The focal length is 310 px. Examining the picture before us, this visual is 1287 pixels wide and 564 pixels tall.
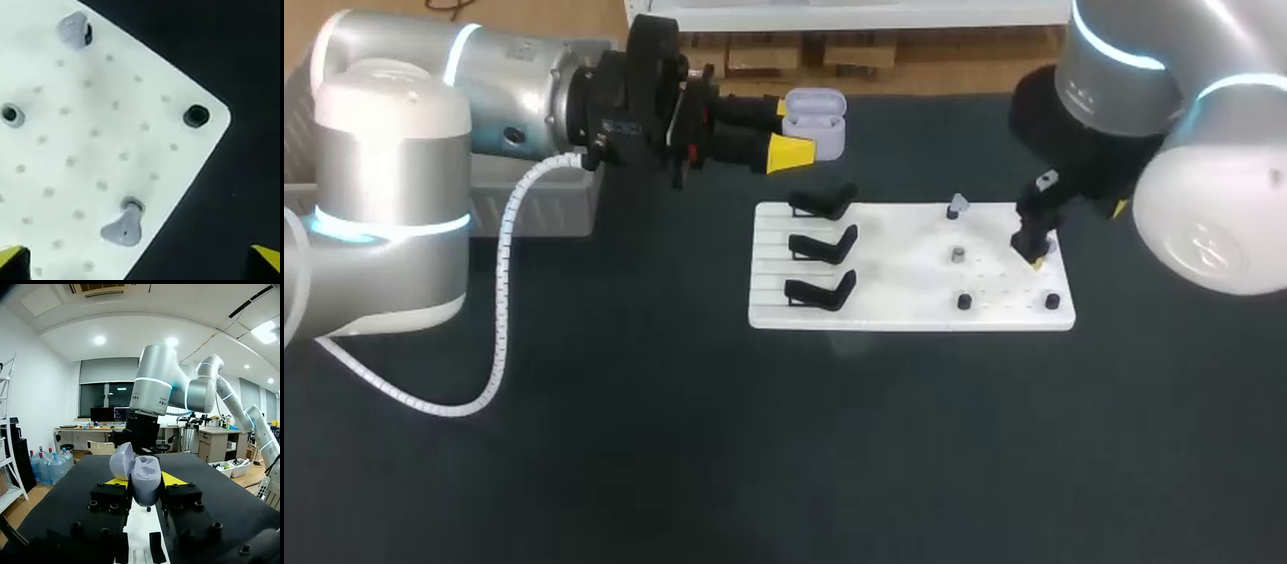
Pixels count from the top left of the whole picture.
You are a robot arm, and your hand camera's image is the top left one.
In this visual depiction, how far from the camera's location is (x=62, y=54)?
16.7cm

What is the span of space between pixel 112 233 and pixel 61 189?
4.4cm

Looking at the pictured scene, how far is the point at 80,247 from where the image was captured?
0.153 meters

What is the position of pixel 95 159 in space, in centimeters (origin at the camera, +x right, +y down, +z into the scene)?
(-2.3, 1.0, 16.1)

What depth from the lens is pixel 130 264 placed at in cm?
15.6

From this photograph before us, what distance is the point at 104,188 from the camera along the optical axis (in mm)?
159

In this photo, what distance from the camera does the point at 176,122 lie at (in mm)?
171

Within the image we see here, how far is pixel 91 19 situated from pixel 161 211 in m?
0.119

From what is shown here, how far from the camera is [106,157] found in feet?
0.531

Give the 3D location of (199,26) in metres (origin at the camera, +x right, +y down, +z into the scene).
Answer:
(0.039, -0.075, 0.191)

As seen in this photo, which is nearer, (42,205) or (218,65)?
(42,205)

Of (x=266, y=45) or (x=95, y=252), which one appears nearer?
(x=95, y=252)

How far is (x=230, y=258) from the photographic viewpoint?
170mm

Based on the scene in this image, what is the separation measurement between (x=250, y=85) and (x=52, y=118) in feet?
0.409

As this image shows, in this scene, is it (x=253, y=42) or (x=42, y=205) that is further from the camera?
(x=253, y=42)

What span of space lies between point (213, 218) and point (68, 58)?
0.125 m

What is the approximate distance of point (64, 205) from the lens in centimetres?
15.5
